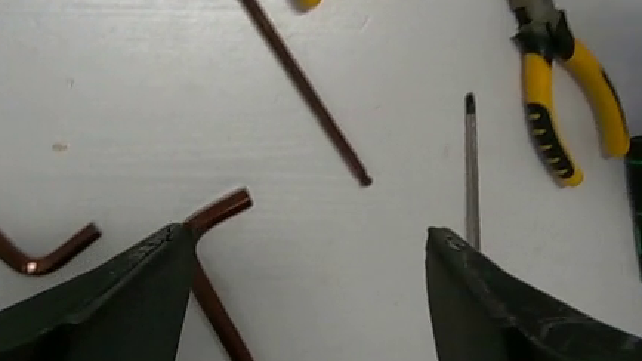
Camera's-eye view: which sideways move, right or left, would risk hitting the pliers at (x=543, y=39)? Answer: right
In this photo, which edge of the pliers at (x=543, y=39) faces toward the brown hex key at (x=238, y=201): right or left? Answer: left
